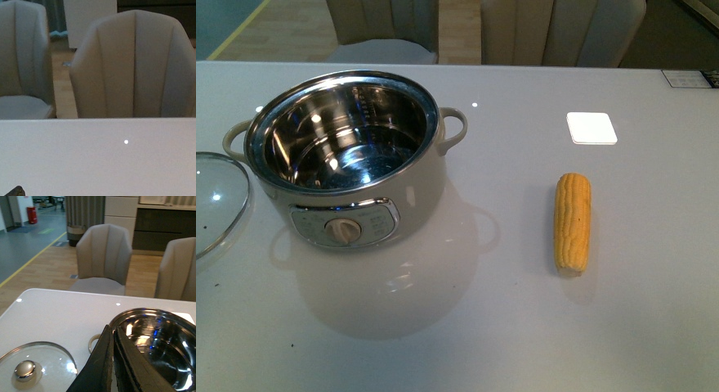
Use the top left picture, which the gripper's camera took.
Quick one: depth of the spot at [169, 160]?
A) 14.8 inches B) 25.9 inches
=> B)
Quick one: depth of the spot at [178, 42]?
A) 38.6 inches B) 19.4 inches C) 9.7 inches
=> A)
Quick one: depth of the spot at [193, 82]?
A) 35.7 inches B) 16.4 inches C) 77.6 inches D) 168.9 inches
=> A)
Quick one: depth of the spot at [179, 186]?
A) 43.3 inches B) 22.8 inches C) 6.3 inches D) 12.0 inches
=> B)
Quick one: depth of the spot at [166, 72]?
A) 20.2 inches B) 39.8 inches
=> B)
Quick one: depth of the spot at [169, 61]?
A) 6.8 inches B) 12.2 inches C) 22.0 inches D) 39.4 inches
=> D)
